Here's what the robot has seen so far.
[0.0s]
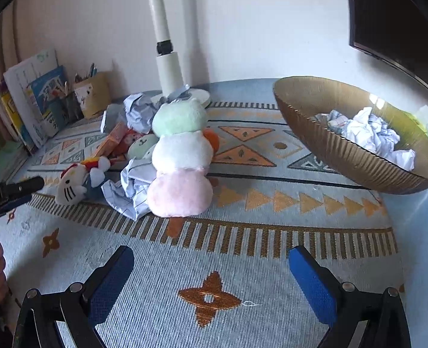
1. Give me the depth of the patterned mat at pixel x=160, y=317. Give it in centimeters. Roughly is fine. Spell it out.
Ten centimetres
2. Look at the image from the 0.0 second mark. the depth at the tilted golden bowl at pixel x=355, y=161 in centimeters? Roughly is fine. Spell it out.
Twelve centimetres
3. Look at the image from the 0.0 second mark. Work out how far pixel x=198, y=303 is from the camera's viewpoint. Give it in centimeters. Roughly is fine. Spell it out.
Eleven centimetres
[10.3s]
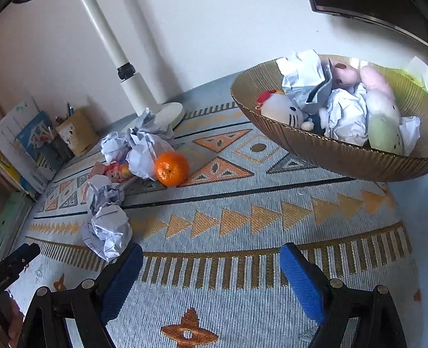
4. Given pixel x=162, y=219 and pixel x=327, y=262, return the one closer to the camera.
Pixel x=327, y=262
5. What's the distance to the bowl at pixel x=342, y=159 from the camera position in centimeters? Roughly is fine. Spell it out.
Nine centimetres
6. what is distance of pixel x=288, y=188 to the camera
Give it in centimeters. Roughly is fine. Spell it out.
Sixteen centimetres
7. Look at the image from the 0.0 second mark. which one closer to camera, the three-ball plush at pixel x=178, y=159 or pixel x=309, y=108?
The three-ball plush at pixel x=178, y=159
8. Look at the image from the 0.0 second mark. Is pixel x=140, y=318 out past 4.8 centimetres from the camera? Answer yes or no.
Yes
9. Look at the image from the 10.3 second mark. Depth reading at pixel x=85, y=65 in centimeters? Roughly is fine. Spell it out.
Thirty-three centimetres
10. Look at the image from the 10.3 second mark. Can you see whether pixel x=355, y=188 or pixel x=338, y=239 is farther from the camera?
Pixel x=355, y=188
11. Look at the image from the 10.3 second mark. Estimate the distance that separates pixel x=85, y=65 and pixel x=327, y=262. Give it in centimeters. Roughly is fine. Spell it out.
Fifty-nine centimetres
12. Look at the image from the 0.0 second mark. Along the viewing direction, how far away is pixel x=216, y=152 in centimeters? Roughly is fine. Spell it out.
Twenty-two centimetres
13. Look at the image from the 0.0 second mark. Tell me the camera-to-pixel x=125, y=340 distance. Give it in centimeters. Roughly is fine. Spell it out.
Eight centimetres
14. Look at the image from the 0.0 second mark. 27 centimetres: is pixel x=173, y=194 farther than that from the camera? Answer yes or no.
No
